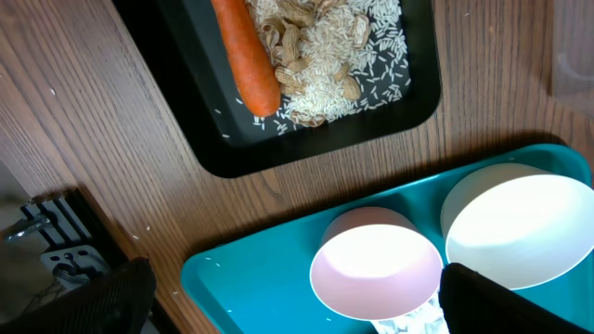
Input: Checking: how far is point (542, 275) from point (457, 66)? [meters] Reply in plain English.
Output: As the crow flies, point (542, 275) to point (457, 66) is 0.201m.
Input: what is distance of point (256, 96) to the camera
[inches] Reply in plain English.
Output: In camera coordinates, point (256, 96) has a depth of 8.8in.
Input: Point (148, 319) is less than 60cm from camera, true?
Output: Yes
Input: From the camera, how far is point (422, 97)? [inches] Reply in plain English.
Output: Relative to the camera, point (422, 97) sits at a depth of 8.8in.
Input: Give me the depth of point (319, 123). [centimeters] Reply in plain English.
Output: Point (319, 123) sits 25.6cm from the camera.
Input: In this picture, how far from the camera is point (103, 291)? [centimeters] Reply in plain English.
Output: The distance from the camera to point (103, 291) is 7.2cm.
